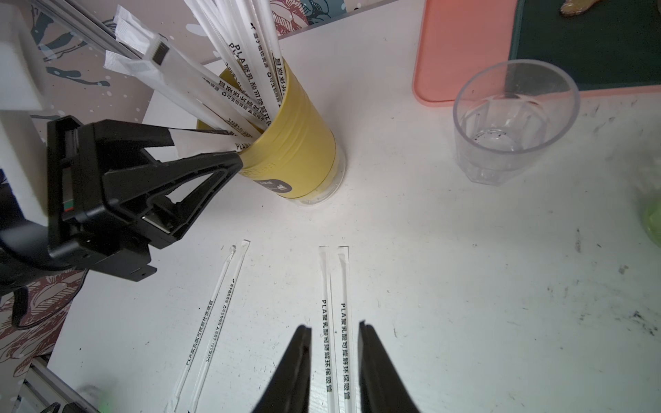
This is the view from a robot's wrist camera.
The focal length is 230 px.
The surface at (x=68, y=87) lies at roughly 0.57 metres from the camera.
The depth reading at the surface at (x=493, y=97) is 0.23 metres.
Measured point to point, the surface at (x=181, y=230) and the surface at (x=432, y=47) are 0.38 metres apart.
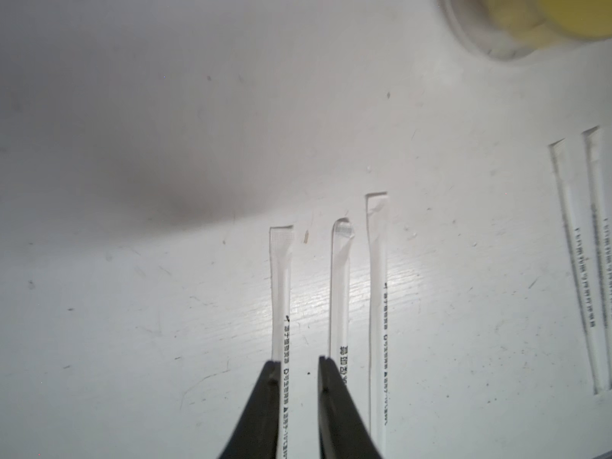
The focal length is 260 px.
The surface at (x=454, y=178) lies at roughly 0.18 metres from the camera.
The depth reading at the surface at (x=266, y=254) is 0.16 metres.
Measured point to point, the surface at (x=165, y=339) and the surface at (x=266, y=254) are 0.08 metres apart.
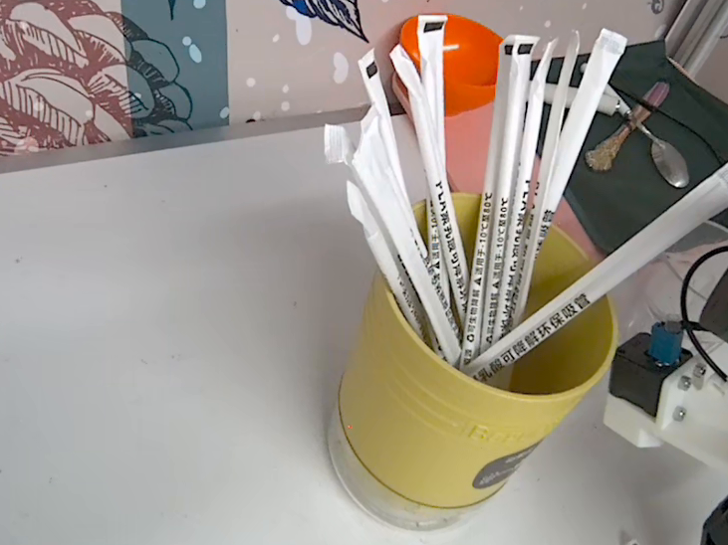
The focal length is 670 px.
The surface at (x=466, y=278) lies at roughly 0.35 metres from the camera.
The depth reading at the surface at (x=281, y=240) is 0.51 metres.
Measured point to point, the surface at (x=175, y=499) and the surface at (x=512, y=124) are 0.26 metres apart.
